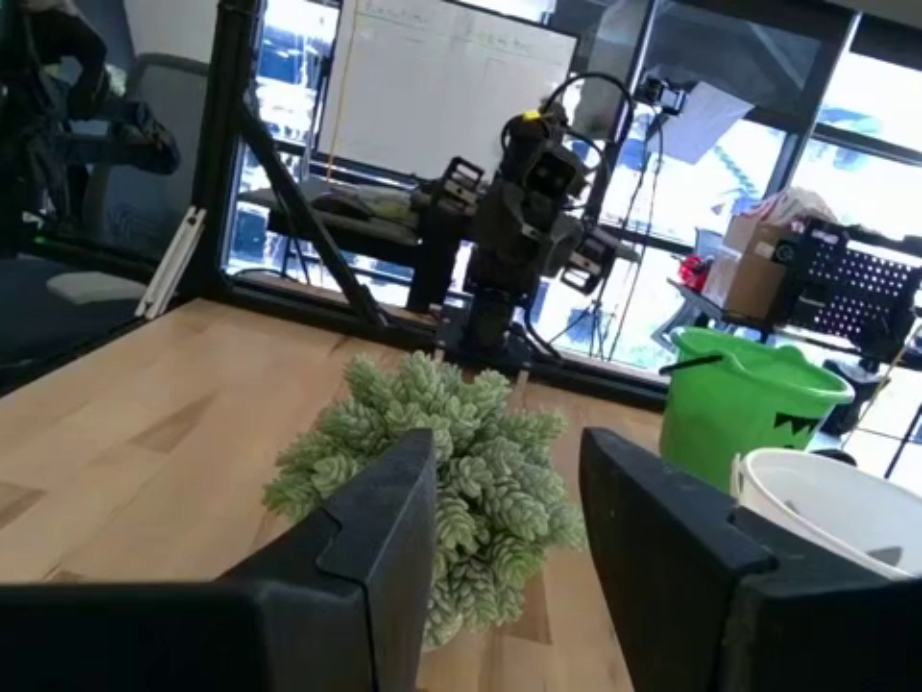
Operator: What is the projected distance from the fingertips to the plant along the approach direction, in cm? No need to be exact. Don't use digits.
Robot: Thirteen centimetres
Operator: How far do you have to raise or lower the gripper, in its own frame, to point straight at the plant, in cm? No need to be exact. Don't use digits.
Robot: Down by eleven centimetres
